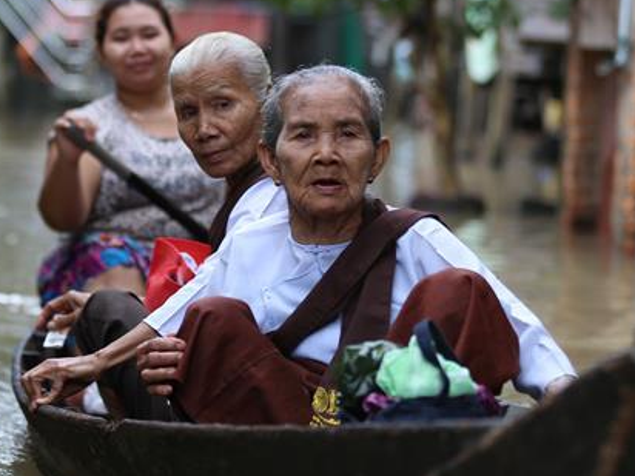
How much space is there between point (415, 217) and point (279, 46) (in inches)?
1171

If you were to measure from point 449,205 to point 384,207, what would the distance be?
11946 mm

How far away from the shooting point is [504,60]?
23.1 m

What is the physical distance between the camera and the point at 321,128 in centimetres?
437

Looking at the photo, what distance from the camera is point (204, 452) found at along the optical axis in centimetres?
417

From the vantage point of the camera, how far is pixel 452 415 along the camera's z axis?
3864 mm

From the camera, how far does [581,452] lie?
327 centimetres

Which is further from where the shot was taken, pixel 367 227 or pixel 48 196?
pixel 48 196

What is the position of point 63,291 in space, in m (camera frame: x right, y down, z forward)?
(-0.91, 0.19, 6.88)

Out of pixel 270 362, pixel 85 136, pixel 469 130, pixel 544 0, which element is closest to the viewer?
pixel 270 362

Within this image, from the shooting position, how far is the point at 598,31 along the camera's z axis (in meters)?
14.7

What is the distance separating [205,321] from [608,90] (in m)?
11.1

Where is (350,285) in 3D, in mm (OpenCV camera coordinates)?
(77, 111, 4424)

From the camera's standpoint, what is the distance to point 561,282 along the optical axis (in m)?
11.3

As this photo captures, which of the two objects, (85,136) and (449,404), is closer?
(449,404)

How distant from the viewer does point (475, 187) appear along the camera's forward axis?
795 inches

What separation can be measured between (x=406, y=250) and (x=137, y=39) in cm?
248

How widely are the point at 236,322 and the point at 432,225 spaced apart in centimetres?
51

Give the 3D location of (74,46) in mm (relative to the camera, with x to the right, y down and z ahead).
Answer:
(-3670, -2888, 29043)

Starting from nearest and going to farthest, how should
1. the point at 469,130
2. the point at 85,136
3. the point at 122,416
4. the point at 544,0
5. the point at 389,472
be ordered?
the point at 389,472, the point at 122,416, the point at 85,136, the point at 544,0, the point at 469,130

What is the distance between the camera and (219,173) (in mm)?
5411

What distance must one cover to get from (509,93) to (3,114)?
11078mm
